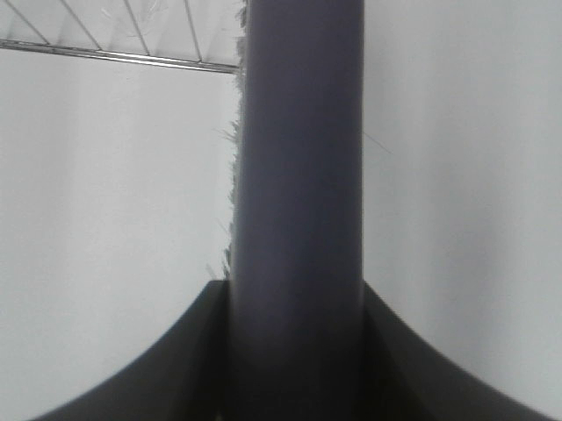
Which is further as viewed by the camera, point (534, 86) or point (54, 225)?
point (534, 86)

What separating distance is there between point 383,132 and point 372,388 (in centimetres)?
30.1

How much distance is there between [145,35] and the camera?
13.53 inches

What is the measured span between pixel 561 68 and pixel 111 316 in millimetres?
406

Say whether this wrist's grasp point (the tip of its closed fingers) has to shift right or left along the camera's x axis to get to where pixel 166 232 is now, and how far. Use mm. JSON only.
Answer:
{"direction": "left", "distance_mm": 87}

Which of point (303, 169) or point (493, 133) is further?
point (493, 133)

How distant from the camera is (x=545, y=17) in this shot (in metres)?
0.367

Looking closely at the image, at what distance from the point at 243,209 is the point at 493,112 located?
32.4 centimetres

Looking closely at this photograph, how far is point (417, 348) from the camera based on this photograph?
83 mm

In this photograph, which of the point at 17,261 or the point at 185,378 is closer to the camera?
the point at 185,378

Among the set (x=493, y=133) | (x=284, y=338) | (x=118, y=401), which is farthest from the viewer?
(x=493, y=133)

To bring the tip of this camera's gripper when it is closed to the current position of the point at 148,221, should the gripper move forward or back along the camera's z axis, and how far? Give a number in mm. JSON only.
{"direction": "forward", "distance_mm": 212}

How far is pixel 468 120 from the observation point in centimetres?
35.6

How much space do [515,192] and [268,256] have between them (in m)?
0.324

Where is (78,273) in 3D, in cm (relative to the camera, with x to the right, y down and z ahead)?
(-14.9, 5.7, 32.6)

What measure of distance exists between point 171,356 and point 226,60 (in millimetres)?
300

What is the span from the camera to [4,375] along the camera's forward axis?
1.041ft

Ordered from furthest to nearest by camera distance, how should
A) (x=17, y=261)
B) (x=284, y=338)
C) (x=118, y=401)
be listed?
(x=17, y=261) → (x=284, y=338) → (x=118, y=401)

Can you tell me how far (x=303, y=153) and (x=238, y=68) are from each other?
27.1 cm

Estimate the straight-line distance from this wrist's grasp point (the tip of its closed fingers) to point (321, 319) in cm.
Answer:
3.1

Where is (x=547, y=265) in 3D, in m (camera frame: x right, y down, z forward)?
(0.211, 0.055, 0.352)

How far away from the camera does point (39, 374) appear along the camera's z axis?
0.319 m

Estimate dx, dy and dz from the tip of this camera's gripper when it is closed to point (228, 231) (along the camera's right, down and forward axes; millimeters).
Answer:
(-40, -4, 216)

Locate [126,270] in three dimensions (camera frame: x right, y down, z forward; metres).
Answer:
(-0.115, 0.056, 0.329)

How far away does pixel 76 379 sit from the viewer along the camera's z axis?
0.321 m

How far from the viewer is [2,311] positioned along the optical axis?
320 millimetres

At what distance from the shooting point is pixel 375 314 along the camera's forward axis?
0.095 m
